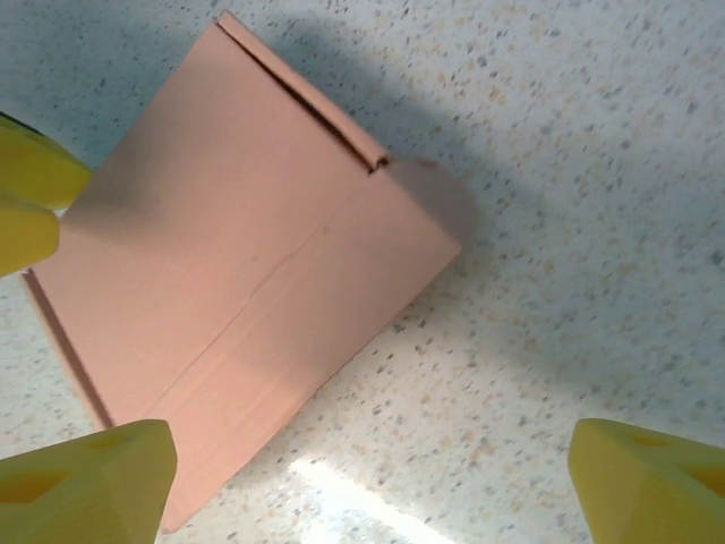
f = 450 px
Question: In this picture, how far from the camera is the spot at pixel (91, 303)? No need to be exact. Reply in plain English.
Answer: Roughly 19 centimeters from the viewpoint.

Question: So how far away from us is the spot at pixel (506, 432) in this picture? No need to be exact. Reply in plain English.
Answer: Maybe 16 centimeters.

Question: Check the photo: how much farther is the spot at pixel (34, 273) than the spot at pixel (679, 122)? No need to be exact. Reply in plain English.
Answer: The gap is 5 centimeters.

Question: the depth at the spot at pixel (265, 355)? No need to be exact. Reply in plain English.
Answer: 15 centimeters or so.

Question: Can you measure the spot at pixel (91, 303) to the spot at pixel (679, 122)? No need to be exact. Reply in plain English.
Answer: About 24 centimeters.

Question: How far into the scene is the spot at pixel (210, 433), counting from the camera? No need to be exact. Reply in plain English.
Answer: Its depth is about 15 centimeters.

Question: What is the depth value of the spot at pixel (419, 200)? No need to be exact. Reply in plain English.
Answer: The camera is 14 centimeters from the spot at pixel (419, 200).

